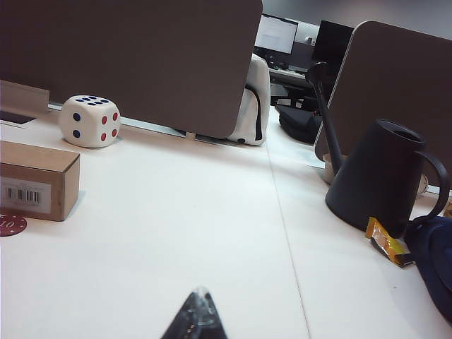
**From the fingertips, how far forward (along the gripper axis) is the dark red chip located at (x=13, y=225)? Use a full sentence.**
The forward distance from the fingertips along the gripper's pointing direction to the dark red chip located at (x=13, y=225) is 21.0 cm.

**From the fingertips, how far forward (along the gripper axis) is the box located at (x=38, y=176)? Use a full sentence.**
The forward distance from the fingertips along the gripper's pointing direction to the box located at (x=38, y=176) is 24.3 cm.

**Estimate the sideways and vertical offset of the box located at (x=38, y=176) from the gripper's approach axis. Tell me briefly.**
Shift 21.5 cm to the left and 11.9 cm down.

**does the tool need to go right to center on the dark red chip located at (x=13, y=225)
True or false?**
False.

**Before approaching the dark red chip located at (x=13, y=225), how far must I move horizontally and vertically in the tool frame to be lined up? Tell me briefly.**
Move 24.2 cm to the left and 16.5 cm down.

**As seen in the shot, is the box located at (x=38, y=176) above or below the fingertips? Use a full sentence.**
In the shot, the box located at (x=38, y=176) is above the fingertips.

